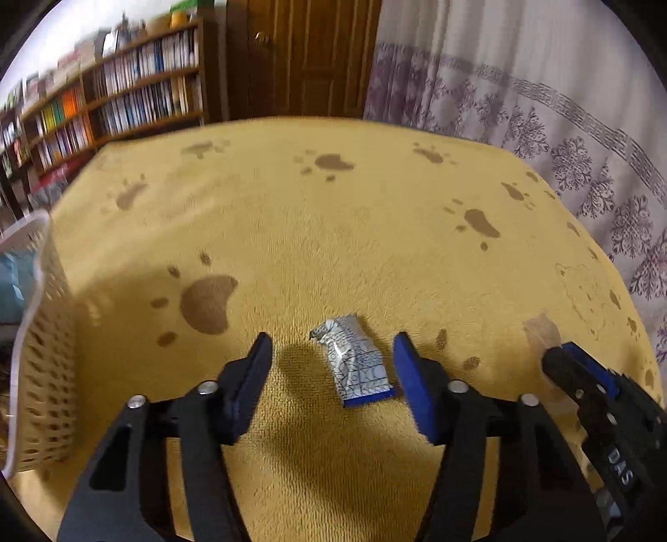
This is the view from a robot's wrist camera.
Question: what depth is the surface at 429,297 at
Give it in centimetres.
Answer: The camera is 16.2 centimetres from the surface at 429,297.

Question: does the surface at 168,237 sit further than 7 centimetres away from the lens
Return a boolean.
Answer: true

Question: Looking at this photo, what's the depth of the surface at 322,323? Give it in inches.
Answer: Roughly 5.3 inches from the viewpoint.

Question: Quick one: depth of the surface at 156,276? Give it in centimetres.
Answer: 15.0 centimetres or so.

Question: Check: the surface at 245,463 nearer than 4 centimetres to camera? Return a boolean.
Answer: false

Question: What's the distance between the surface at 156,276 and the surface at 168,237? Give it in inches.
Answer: I'd say 1.5 inches.

